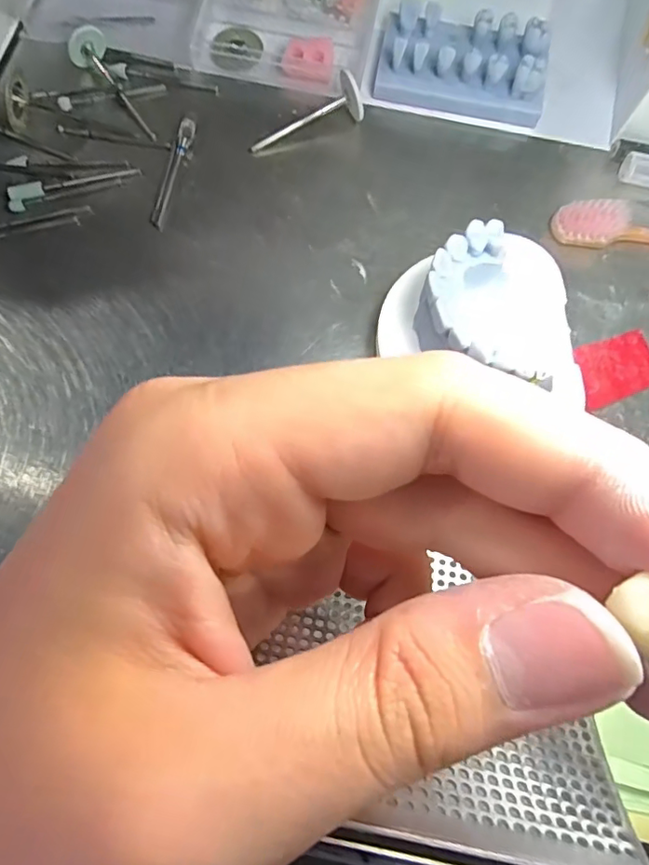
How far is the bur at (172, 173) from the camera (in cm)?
21.2
